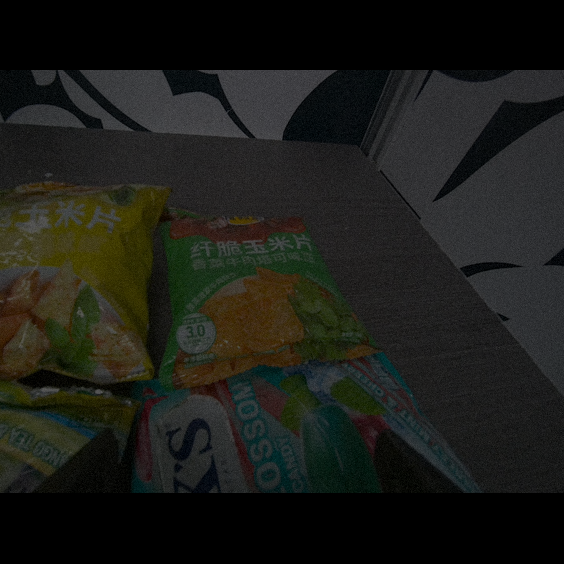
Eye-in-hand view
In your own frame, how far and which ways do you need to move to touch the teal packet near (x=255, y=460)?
4 mm to the right, 22 mm down, 7 mm forward.
